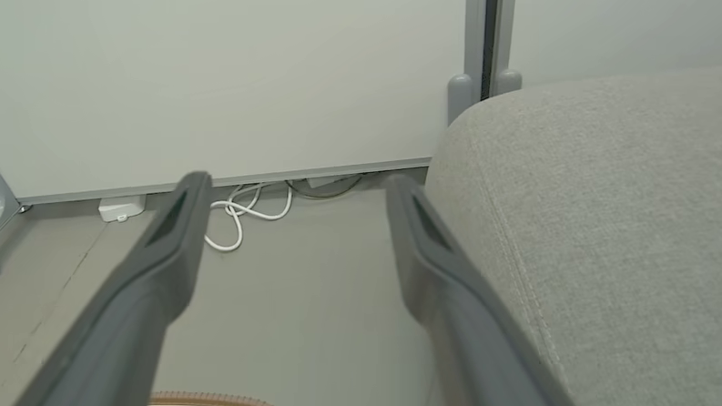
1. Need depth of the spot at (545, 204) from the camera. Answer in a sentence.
It's 33.2 centimeters away.
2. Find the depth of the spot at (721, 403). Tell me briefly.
Roughly 21.2 centimeters.
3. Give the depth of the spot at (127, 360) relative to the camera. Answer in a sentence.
I'd say 6.5 centimeters.
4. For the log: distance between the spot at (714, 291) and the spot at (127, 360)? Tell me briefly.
Roughly 28.5 centimeters in a straight line.
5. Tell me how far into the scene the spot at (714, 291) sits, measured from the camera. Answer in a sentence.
It's 25.0 centimeters away.
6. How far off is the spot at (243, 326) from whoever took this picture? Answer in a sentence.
The depth is 69.6 centimeters.
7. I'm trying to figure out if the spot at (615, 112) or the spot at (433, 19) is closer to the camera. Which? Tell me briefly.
Should be the spot at (615, 112).
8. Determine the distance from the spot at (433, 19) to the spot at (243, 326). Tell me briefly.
Estimated: 56.6 centimeters.
